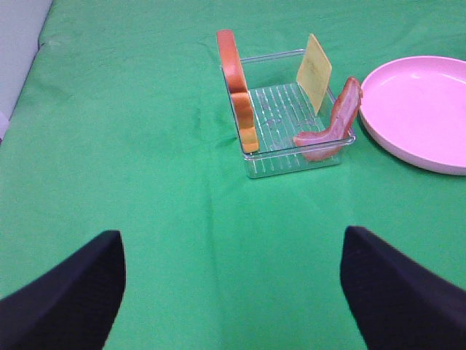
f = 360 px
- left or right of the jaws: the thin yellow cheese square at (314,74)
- Should be right.
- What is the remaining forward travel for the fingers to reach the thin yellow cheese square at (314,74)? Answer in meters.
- The thin yellow cheese square at (314,74): 0.408 meters.
